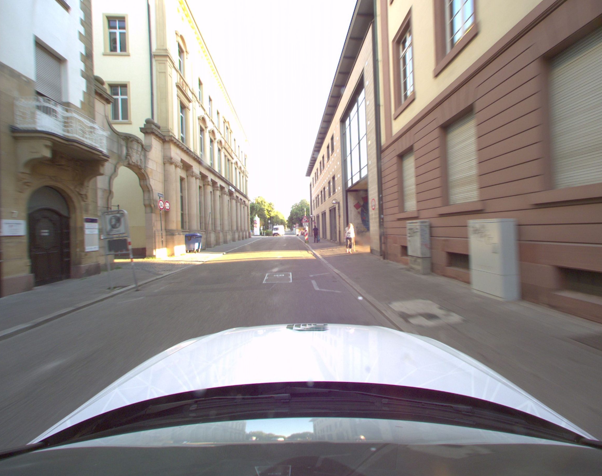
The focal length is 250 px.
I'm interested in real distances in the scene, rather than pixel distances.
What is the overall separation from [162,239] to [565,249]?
15.9m

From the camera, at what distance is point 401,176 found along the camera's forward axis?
372 inches

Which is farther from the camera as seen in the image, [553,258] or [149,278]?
[149,278]

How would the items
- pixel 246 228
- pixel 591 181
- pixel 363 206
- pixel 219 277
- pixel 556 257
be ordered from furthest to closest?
pixel 246 228, pixel 363 206, pixel 219 277, pixel 556 257, pixel 591 181

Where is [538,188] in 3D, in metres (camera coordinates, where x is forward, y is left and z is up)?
(4.14, -3.96, 0.82)

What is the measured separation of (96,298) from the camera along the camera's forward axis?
6447 mm

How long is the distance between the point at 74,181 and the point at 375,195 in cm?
1165

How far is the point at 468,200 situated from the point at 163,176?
15.9m

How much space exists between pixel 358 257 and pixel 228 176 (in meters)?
25.2

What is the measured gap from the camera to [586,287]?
12.2ft

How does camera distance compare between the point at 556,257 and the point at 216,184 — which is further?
the point at 216,184

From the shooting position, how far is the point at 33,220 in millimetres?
7489

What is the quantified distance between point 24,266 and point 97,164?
3802 millimetres

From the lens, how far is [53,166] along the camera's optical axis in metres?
7.75

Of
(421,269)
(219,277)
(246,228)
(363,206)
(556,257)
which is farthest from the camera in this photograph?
(246,228)

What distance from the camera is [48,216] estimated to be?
7936mm

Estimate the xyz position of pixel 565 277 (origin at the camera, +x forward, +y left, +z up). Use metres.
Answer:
(3.97, -4.16, -0.61)

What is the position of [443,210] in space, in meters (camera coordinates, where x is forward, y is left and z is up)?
(6.64, -3.79, 0.72)

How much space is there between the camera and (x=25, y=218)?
22.8 ft

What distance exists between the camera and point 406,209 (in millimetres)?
9343

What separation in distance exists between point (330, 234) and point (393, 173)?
16308 millimetres

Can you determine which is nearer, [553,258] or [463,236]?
[553,258]

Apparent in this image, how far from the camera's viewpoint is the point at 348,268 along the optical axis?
9.56 m
